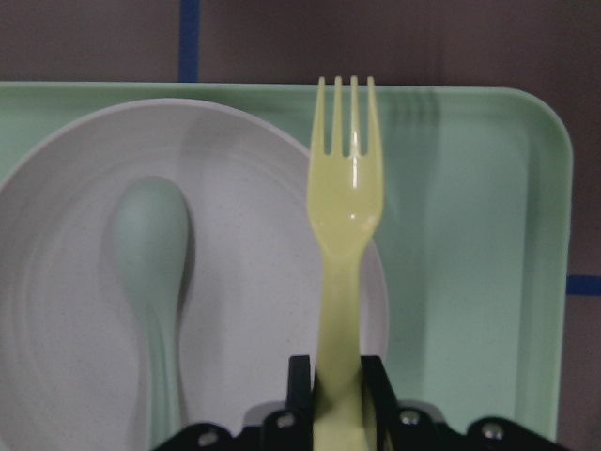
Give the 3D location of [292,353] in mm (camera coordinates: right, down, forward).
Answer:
(-5, 64, 220)

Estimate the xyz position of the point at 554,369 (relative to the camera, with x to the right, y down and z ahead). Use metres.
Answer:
(0.121, 0.068, 0.208)

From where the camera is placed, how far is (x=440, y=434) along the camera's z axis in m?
0.112

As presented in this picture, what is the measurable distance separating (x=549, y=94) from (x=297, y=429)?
0.648 feet

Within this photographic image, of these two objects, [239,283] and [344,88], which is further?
[239,283]

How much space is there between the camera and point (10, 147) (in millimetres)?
227

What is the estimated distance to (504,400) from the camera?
0.708 feet

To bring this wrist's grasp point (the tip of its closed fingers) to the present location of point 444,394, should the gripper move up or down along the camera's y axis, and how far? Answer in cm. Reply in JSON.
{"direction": "down", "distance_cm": 2.6}

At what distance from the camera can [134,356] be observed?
22.5cm

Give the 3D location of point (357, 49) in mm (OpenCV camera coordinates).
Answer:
(28, -88, 217)

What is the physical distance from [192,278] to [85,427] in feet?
0.321

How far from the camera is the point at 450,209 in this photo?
0.215 m

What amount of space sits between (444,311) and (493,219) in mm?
51

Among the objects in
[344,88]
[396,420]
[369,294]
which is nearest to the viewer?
[396,420]

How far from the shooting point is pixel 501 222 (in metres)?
0.214

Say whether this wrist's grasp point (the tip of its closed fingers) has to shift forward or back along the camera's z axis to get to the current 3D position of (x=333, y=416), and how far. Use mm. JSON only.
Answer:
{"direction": "back", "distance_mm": 19}

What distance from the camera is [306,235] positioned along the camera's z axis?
0.215 m

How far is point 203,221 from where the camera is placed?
0.718ft

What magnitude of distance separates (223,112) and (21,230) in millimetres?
116

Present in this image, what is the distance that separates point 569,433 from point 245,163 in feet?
0.688

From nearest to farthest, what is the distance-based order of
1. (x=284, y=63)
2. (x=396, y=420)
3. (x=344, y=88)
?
(x=396, y=420) → (x=344, y=88) → (x=284, y=63)

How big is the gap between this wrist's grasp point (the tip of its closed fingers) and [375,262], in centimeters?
5.6

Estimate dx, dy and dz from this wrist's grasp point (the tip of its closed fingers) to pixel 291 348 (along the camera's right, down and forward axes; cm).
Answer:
(-1.7, 0.3, 5.9)

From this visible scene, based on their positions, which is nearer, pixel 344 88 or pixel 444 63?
pixel 344 88

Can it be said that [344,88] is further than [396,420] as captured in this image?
Yes

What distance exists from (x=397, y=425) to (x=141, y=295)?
152 mm

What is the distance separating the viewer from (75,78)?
8.86 inches
